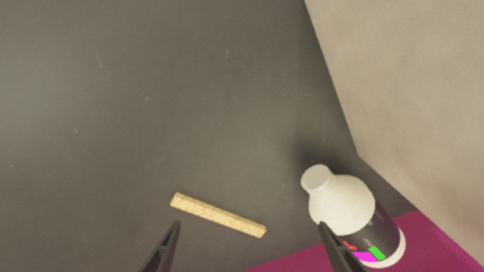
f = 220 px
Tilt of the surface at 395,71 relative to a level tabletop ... 90°
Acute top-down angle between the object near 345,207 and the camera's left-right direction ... 48°
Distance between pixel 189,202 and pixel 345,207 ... 0.163m
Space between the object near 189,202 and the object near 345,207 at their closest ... 0.066m
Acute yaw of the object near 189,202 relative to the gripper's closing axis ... 31°
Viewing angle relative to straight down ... 26°
